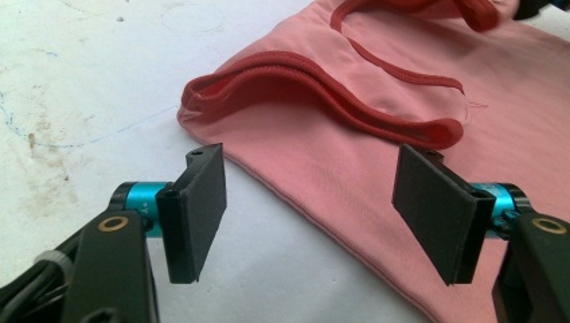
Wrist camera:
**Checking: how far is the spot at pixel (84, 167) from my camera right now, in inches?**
Around 5.3 in.

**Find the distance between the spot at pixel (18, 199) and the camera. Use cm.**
Around 12.2 cm.

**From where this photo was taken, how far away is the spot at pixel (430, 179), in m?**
Around 0.084 m.

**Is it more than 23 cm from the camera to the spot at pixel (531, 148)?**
No.

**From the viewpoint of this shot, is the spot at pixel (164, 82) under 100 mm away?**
No.

